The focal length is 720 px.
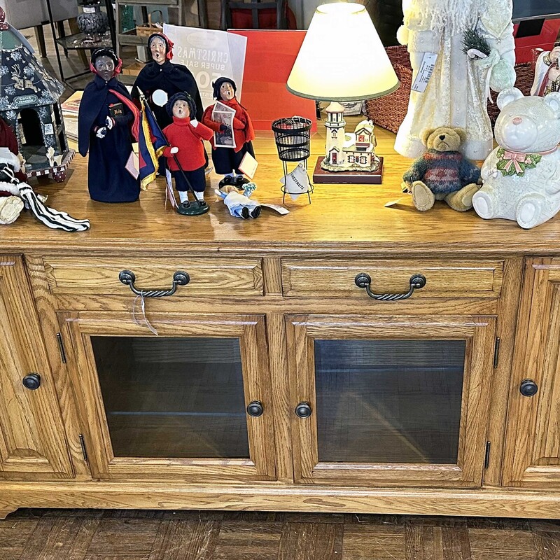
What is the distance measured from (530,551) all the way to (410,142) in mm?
995

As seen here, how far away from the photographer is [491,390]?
61.2 inches

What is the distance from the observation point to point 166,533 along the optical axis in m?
1.78

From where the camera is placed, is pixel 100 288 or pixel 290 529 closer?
pixel 100 288

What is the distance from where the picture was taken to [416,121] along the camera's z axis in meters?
1.61

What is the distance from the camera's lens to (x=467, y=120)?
5.11ft

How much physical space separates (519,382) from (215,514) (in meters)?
0.83

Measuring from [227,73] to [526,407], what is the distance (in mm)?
1061

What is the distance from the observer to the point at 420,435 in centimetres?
166

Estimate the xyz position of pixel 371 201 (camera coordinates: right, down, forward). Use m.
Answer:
(0.19, -0.17, 1.52)

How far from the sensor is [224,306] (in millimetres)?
1504

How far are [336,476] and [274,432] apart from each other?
189 millimetres

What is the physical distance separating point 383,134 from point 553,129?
22.3 inches

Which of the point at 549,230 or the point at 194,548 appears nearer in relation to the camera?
the point at 549,230

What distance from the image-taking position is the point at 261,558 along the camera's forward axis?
5.57 ft

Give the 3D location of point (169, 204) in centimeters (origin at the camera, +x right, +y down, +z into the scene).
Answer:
(-24, -16, 155)

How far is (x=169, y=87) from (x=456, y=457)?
1.06 m

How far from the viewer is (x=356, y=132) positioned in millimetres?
1630

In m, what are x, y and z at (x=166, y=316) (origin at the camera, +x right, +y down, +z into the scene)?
(-0.24, 0.08, 1.53)

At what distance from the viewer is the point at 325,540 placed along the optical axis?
1735 millimetres
